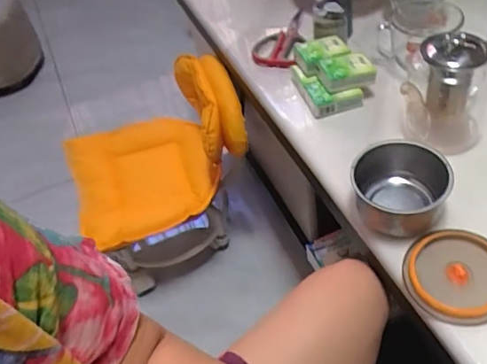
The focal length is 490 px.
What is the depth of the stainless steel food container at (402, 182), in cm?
58.1
